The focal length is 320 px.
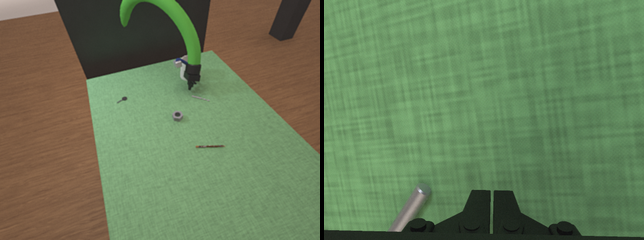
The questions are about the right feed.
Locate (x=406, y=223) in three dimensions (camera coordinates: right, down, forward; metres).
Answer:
(-0.033, 0.044, 0.139)

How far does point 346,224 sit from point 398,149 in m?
0.05

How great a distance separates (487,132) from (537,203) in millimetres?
33

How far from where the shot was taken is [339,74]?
0.15 m

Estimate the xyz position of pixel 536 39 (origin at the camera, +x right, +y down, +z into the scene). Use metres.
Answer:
(0.019, -0.028, 0.113)

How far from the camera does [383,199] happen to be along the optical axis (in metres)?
0.15

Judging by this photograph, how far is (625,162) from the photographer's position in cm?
10.7

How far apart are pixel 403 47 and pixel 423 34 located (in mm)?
11

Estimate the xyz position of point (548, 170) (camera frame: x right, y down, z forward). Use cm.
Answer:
(2.4, 1.9, 11.8)

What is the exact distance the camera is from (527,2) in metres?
0.11

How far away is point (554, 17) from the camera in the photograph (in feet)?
0.36

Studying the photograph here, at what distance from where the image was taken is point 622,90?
4.11 inches

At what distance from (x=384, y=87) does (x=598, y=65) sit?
0.09 metres

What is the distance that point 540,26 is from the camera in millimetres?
112

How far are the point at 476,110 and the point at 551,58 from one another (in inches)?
1.36

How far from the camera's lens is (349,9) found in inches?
5.64

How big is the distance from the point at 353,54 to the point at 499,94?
0.07m

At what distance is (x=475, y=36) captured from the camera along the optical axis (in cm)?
12.2
